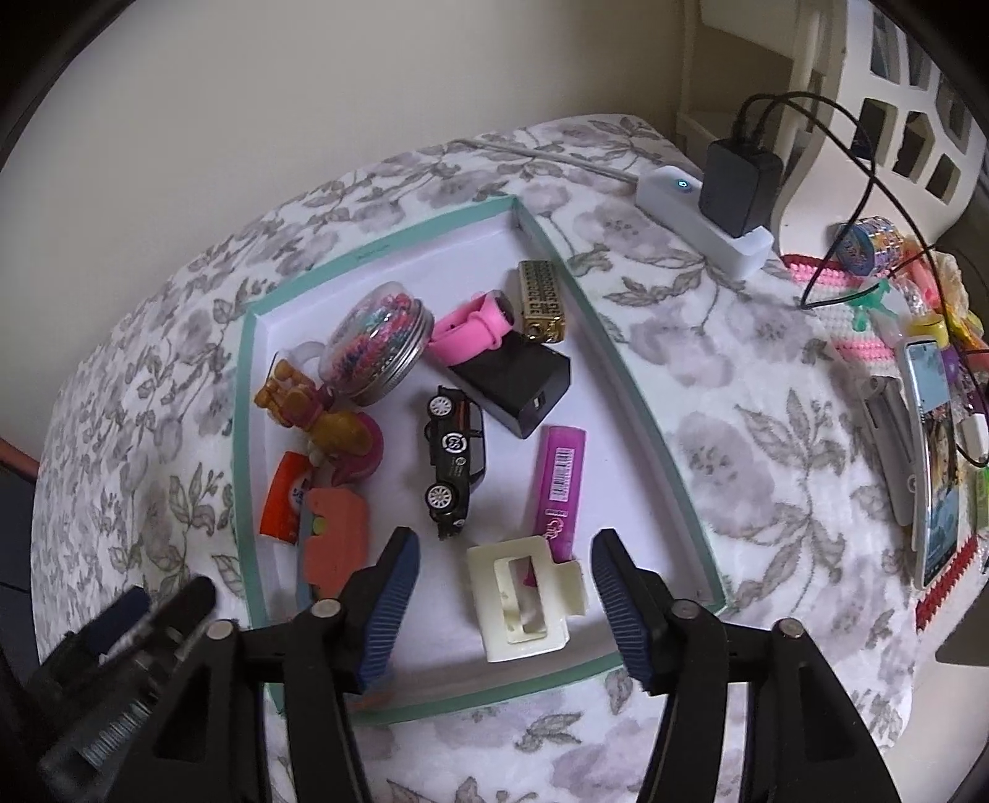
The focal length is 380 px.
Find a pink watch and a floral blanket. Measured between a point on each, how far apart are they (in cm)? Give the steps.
Pink watch: at (475, 327), depth ≈ 17.3 cm
Floral blanket: at (743, 383), depth ≈ 19.8 cm
Offset across the image ≈ 16.1 cm
Depth offset = 19.8 − 17.3 = 2.5 cm
Distance = √(offset across the image² + depth offset²) = √(16.1² + 2.5²) = 16.3 cm
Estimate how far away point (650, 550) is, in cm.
17.3
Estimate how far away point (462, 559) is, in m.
0.18
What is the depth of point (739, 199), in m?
0.18
